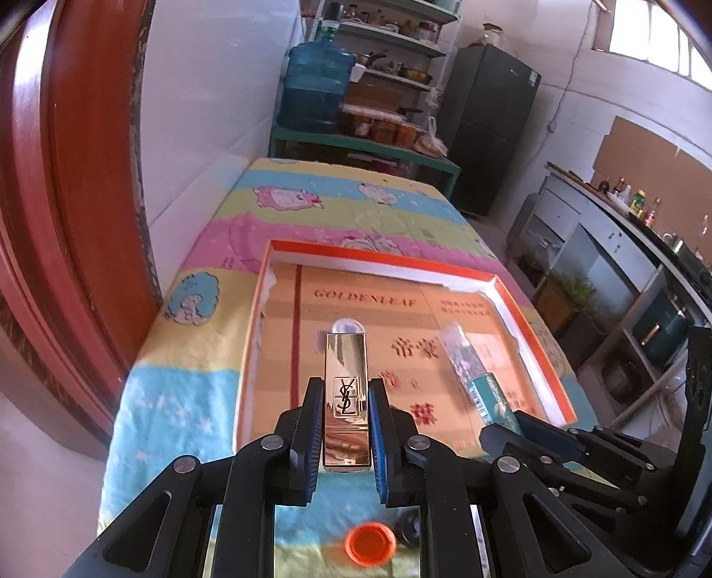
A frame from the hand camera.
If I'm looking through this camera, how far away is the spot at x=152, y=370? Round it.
18 centimeters
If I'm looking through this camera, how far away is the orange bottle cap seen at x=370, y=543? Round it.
13 centimeters
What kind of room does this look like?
It looks like a kitchen, with shelves of pots and food containers and a counter along the right wall.
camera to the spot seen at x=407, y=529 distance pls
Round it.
13 centimeters
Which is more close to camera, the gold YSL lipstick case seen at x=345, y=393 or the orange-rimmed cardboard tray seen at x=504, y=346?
the gold YSL lipstick case
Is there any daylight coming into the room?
Yes, bright daylight comes through a window high up at the top right.
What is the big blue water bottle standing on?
A green table or shelf at the back
